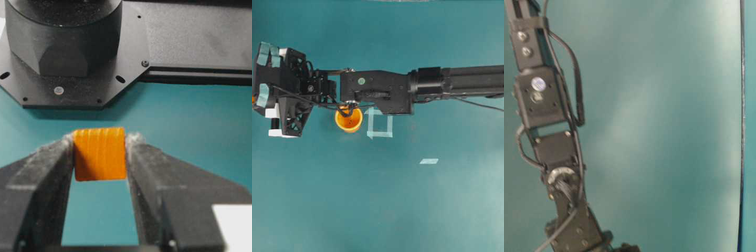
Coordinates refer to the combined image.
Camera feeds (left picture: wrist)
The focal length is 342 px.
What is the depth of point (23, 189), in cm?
8.9
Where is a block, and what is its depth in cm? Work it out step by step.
Position in the image: (99, 153)
Opposite edges: (98, 128), (100, 180)
Span in pixels = √((100 - 98)² + (180 - 128)²) = 52 px
Real span ≈ 2.2 cm
Distance = focal length × real span / span in pixels = 342 × 2.2 / 52 = 14.5 cm
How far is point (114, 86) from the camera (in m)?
0.38
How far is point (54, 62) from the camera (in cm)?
35.8
